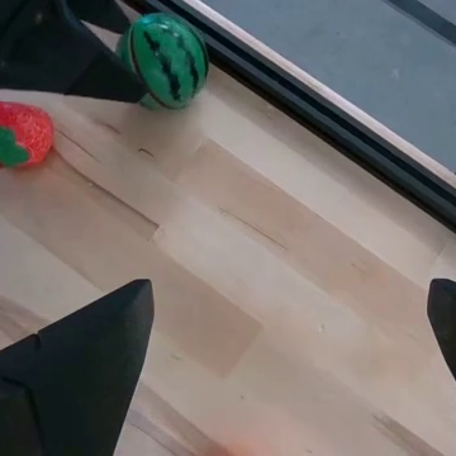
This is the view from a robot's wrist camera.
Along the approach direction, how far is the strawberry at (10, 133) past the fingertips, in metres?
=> about 0.161 m
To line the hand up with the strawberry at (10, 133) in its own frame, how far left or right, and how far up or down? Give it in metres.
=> left: 0.168 m, up: 0.021 m
